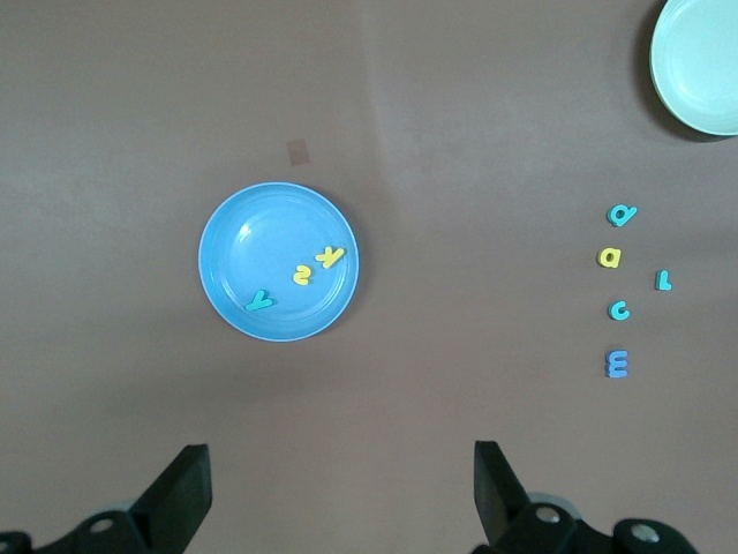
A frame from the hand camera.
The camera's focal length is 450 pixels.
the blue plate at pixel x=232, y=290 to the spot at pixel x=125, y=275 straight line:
14 cm
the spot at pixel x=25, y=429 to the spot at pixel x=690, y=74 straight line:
98 cm
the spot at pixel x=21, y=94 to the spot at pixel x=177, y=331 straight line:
35 cm
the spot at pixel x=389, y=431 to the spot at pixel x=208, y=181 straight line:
41 cm
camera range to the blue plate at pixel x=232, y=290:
57 cm
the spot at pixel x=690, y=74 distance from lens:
54 cm
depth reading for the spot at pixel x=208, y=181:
56 cm
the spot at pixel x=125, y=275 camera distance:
58 cm
